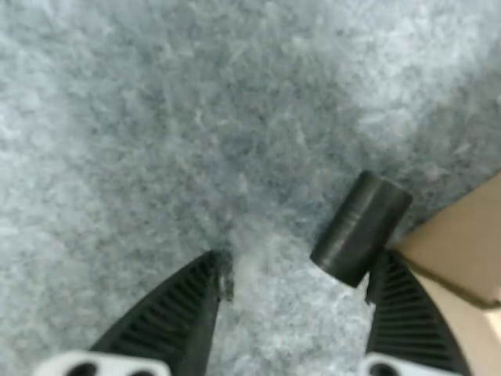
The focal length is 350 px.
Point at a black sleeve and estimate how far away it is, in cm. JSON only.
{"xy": [362, 227], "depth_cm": 10.8}
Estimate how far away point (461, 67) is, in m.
0.116
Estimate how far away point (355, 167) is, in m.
0.116
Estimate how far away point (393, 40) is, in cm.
11.3
